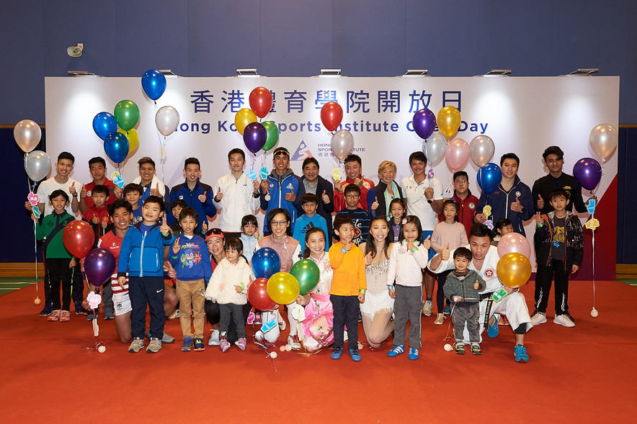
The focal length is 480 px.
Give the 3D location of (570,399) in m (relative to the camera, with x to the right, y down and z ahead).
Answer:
(1.68, 1.25, 3.23)

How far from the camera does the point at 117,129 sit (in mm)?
6035

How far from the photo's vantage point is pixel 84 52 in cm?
775

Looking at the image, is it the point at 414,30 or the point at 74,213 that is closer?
the point at 74,213

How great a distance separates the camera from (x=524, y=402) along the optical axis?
318 centimetres

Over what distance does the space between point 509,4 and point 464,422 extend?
6.98m

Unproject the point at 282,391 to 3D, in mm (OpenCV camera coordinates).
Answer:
(-247, 1246, 3344)

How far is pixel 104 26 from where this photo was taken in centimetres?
771

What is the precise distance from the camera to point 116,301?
168 inches

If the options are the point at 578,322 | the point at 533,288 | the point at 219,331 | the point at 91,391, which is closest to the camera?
the point at 91,391

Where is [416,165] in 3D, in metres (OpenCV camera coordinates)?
(1.07, -0.50, 5.28)

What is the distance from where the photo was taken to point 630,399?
323 centimetres

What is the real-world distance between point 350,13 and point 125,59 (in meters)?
3.68

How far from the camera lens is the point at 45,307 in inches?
210

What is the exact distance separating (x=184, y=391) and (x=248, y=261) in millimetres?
1527

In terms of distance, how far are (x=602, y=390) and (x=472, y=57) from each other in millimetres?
5815

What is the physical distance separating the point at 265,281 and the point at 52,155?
504cm

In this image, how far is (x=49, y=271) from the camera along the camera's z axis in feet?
17.1

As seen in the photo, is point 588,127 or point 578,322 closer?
point 578,322

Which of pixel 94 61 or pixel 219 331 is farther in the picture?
pixel 94 61

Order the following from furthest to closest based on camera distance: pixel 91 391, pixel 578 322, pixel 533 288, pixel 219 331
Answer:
pixel 533 288 > pixel 578 322 > pixel 219 331 > pixel 91 391

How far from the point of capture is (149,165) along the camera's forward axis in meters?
5.38

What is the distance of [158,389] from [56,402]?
0.63m
